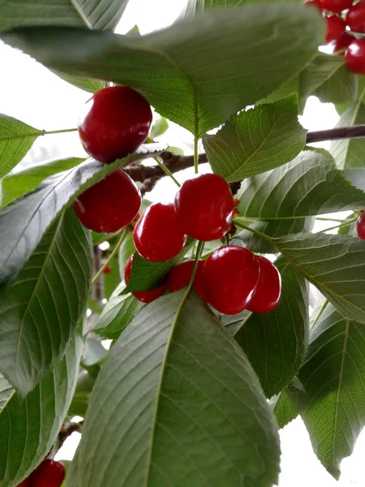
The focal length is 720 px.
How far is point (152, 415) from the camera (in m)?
0.19
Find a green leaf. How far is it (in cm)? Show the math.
Pixel: (178, 407)
Endpoints: (90, 402), (270, 413)
Apparent size = √((270 − 90)² + (413 − 402)²) = 180 px
True size ≈ 4.8 cm
Distance = focal length × true size / apparent size = 720 × 4.8 / 180 = 19.2 cm
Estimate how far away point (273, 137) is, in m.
0.21
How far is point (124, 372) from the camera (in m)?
0.21
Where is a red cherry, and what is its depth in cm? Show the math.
Pixel: (114, 123)
Endpoints: (90, 155), (138, 92)
Apparent size = √((138 − 90)² + (155 − 92)²) = 79 px
True size ≈ 2.1 cm
Distance = focal length × true size / apparent size = 720 × 2.1 / 79 = 19.1 cm
